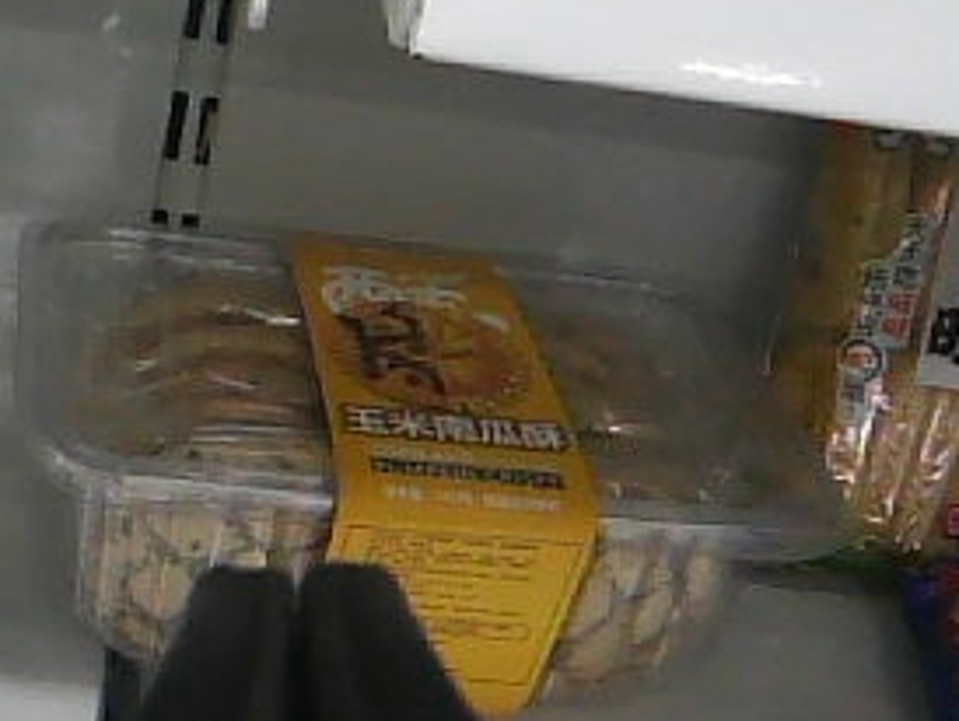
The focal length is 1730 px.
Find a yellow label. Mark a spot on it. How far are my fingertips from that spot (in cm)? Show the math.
Where the fingertips would meet: pixel (305, 692), depth ≈ 12.0 cm
Yellow label: pixel (463, 481), depth ≈ 46.7 cm
Ahead = object depth - fingertip depth = 46.7 - 12.0 = 34.7 cm
Right of the fingertips ≈ 4.3 cm
Down from the fingertips ≈ 3.0 cm
Total distance = √(ahead² + right² + down²) = √(34.7² + 4.3² + 3.0²) = 35.1 cm
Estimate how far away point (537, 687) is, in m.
0.509
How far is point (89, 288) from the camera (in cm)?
54.1
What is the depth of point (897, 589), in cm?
61.6
